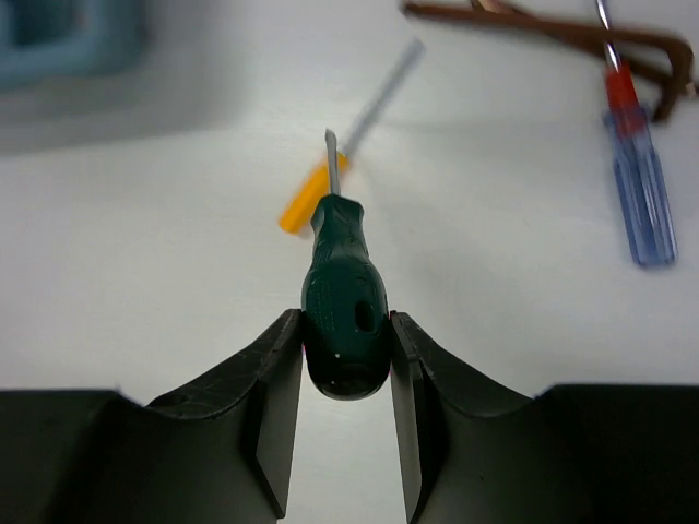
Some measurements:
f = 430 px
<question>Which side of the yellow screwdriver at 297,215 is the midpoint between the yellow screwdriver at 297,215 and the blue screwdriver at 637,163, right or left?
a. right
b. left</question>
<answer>a. right</answer>
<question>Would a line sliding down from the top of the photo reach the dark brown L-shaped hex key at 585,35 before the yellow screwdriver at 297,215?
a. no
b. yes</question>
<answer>b. yes</answer>
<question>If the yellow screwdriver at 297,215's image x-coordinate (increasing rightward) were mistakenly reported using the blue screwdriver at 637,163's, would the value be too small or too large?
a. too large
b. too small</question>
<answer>a. too large</answer>
